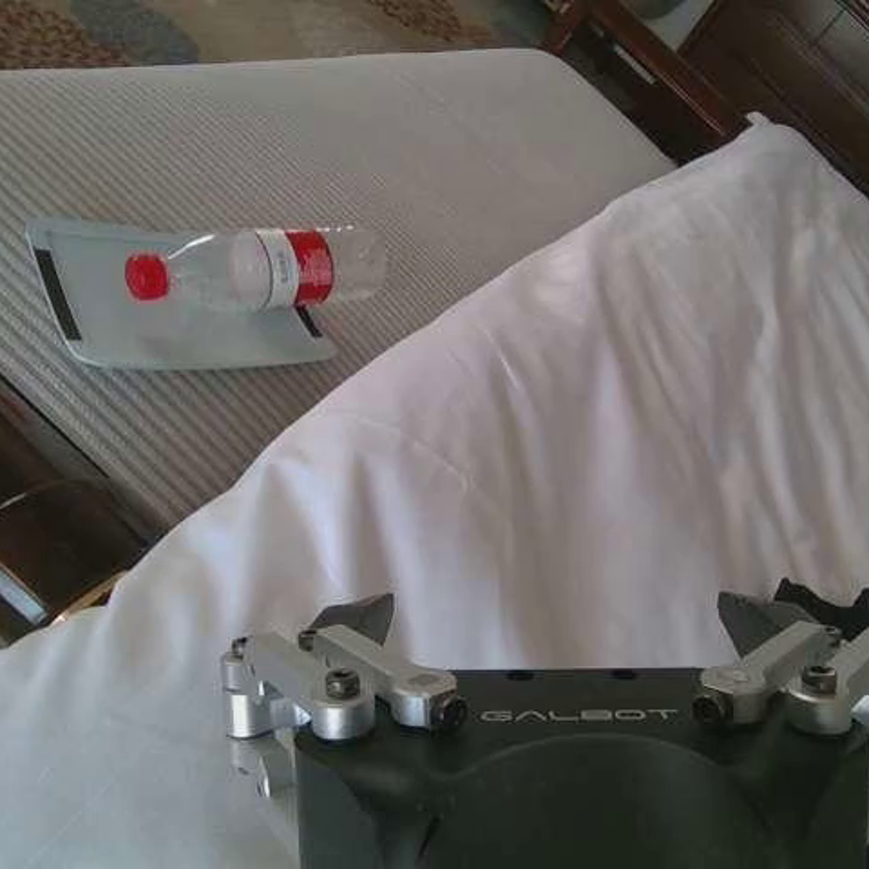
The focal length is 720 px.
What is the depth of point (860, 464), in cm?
65.3
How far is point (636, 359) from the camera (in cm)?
52.9
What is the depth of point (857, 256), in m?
1.106
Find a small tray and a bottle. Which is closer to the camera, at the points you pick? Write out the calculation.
Small tray: at (111, 330), depth ~ 49.3 cm
Bottle: at (239, 270), depth ~ 54.6 cm
Comparison: 49.3 < 54.6
Closer to the camera: small tray
